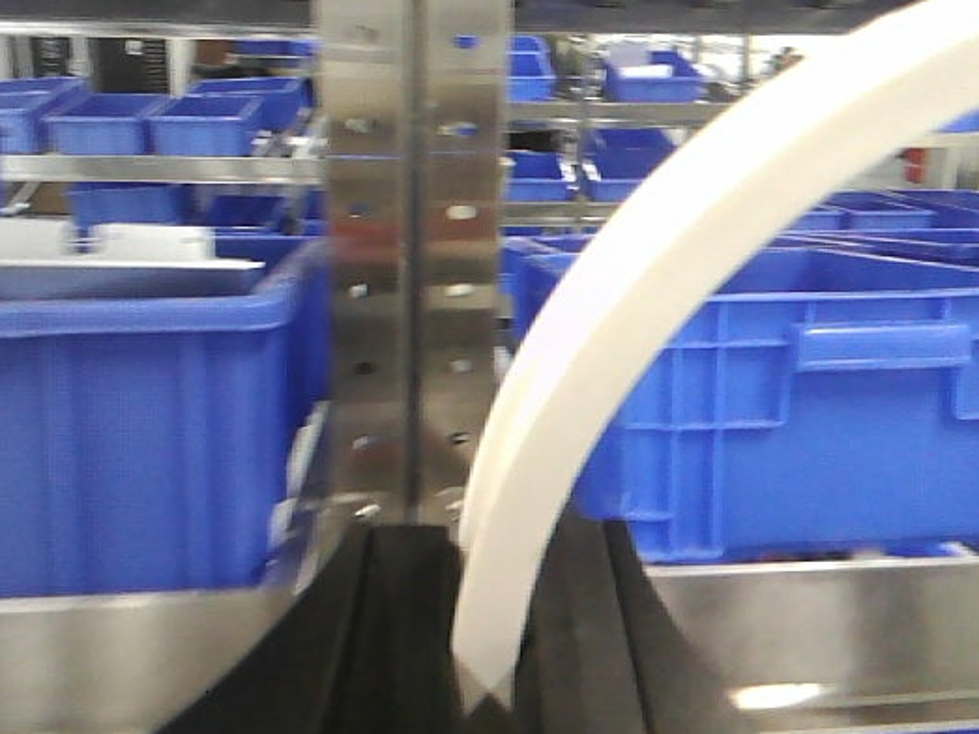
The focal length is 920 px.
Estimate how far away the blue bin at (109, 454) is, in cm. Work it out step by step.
Physical size: about 15.4 cm
Edge pixels: (103, 300), (115, 590)
Size in the image = sqrt((115 - 103)^2 + (590 - 300)^2) = 290 px
Depth = focal length * physical size / size in the image = 920 * 15.4 / 290 = 48.9 cm
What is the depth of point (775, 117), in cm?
8.7
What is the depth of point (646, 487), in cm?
53.6
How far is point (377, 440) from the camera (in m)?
0.564
